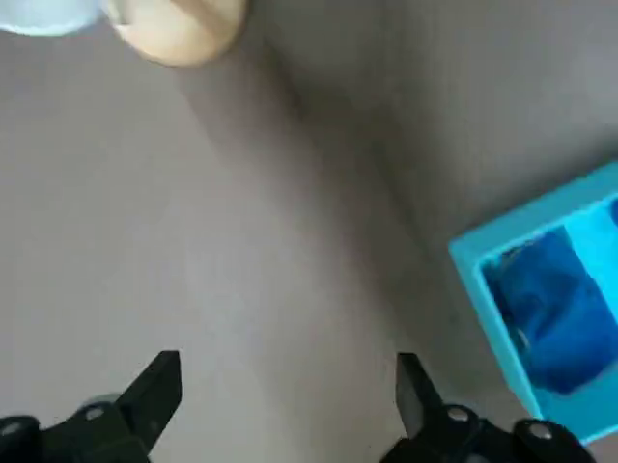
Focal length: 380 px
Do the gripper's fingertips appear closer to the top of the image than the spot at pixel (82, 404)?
Yes
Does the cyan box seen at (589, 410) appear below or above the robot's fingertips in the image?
Below
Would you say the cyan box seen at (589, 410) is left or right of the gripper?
Right
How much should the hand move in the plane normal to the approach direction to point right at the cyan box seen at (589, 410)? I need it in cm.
32 cm right / 18 cm down
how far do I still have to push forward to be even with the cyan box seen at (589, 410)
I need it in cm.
25 cm
